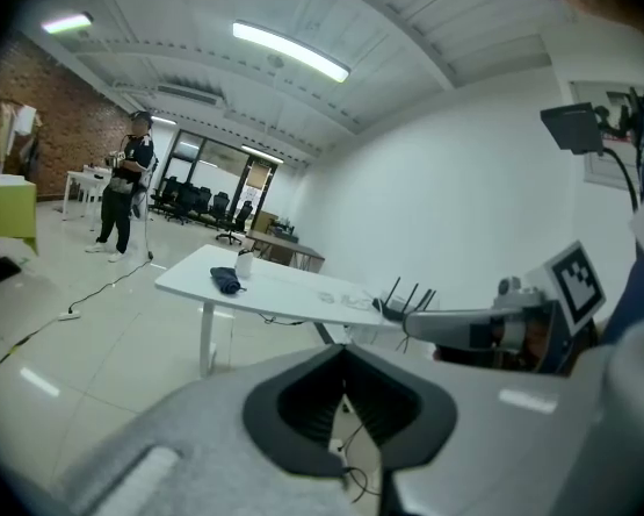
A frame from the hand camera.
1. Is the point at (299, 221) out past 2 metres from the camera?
Yes.
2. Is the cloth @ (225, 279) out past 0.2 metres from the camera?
Yes.
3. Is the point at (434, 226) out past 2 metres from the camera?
No.
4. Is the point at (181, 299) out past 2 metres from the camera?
No.
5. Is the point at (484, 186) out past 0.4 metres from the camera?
Yes.
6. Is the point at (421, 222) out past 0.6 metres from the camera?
Yes.
